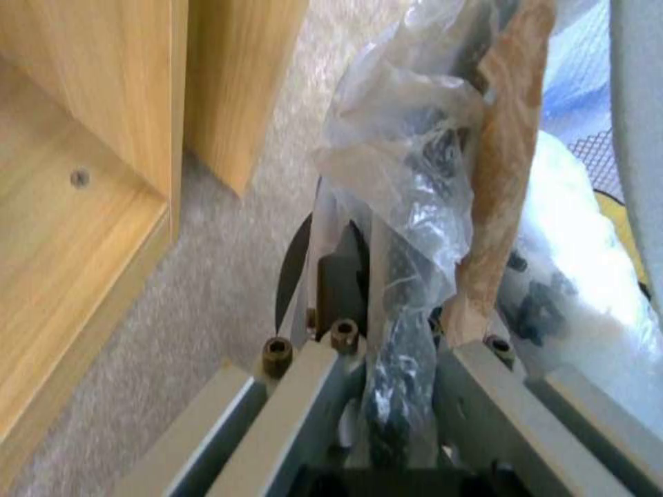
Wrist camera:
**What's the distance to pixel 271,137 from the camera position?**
541mm

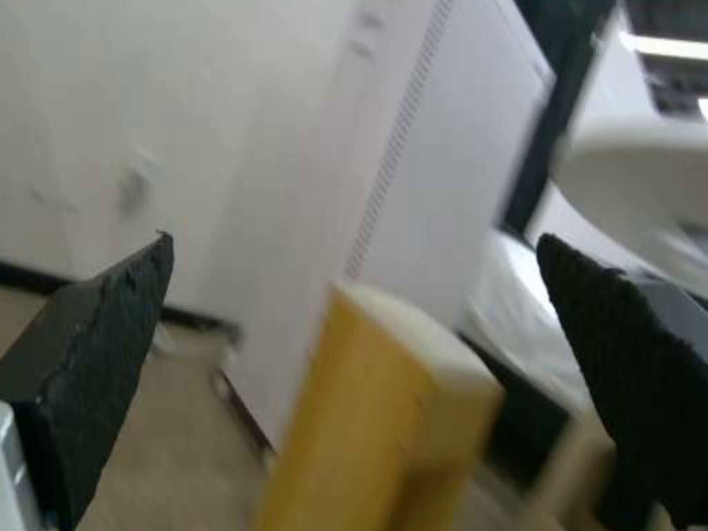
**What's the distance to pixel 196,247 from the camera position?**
1393mm

